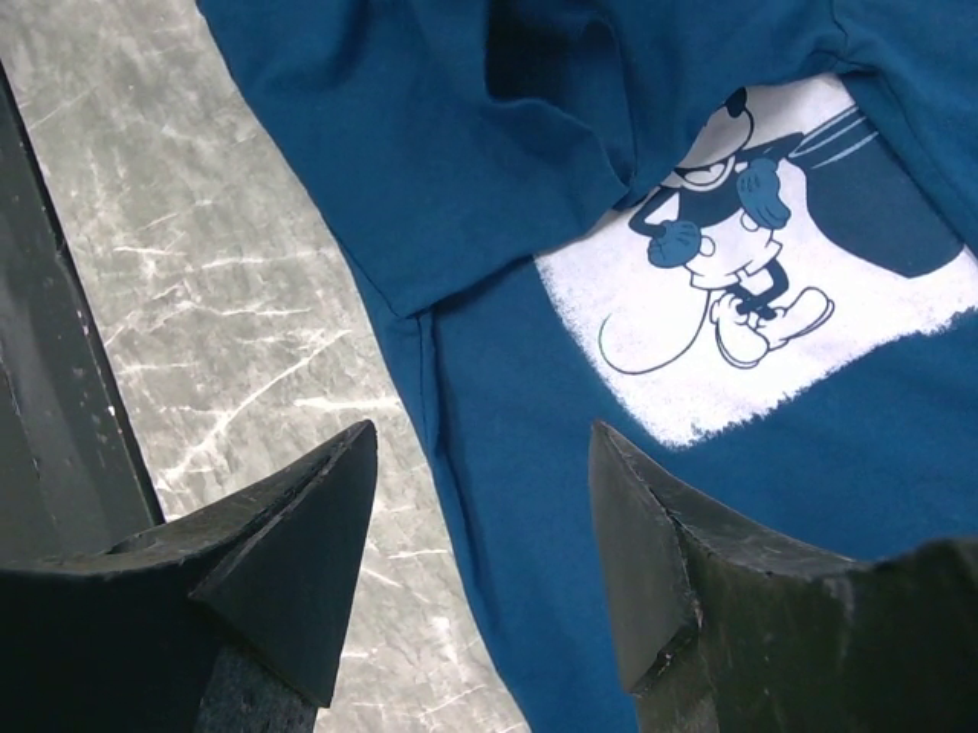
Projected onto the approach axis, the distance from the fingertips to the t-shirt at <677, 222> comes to 0.138 metres.
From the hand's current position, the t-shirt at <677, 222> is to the right.
